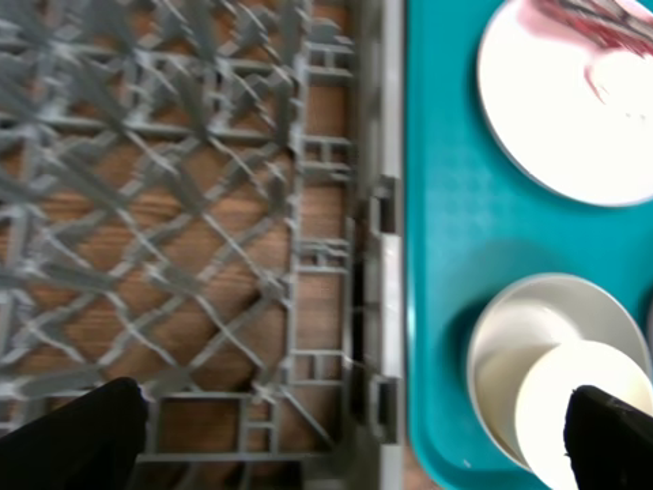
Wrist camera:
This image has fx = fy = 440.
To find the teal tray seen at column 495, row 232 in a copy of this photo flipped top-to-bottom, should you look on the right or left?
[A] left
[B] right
B
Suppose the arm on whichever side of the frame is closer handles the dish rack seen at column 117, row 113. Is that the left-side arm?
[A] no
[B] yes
B
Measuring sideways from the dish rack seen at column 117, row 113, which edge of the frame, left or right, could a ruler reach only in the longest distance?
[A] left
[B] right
B
